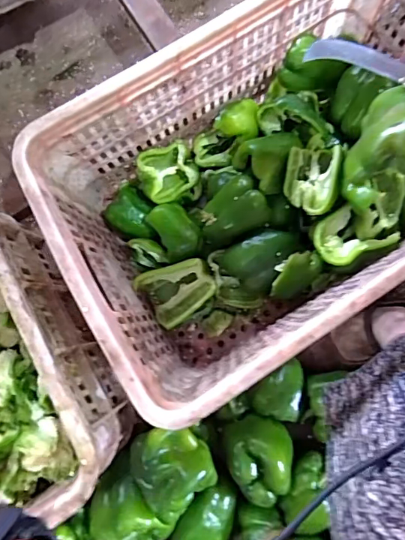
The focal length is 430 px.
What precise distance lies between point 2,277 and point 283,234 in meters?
0.37

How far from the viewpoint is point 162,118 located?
1.893ft

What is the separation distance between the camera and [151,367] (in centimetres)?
50.2

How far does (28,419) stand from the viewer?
564 mm

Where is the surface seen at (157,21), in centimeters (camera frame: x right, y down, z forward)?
(-7.3, -41.0, 63.0)

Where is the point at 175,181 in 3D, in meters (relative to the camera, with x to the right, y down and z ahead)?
(-0.043, -0.153, 0.675)

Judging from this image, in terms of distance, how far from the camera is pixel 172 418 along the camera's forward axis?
42.7 cm

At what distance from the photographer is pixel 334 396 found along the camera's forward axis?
546 mm

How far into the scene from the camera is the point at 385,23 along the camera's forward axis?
54.1 cm

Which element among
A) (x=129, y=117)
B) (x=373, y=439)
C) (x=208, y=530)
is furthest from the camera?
(x=208, y=530)

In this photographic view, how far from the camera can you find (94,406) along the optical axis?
540 millimetres

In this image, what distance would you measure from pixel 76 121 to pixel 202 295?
0.30m

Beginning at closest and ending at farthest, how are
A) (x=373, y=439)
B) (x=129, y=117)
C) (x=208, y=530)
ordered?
(x=373, y=439) → (x=129, y=117) → (x=208, y=530)

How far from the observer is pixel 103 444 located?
1.687 feet

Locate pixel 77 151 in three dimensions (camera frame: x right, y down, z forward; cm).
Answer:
(-16.2, -16.2, 53.9)

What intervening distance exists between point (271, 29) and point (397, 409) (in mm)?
458

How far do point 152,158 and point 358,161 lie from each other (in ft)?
1.31

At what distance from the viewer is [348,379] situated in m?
0.55

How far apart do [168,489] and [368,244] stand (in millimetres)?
381

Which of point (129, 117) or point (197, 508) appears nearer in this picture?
point (129, 117)

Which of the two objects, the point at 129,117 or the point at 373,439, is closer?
the point at 373,439

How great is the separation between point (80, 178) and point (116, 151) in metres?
0.06
